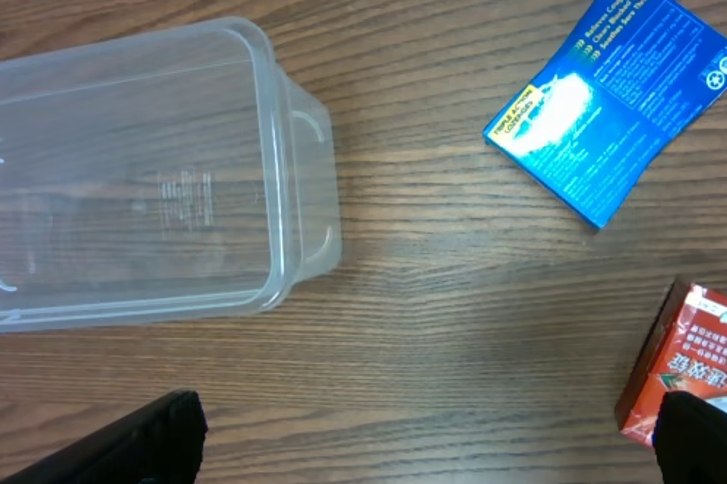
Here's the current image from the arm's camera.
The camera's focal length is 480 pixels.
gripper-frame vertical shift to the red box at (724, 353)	7.2 cm down.
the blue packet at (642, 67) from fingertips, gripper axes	11.0 cm to the right, 5.3 cm up, 18.2 cm forward.
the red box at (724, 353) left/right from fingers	14.6 cm to the right.
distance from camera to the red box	22.9 cm.
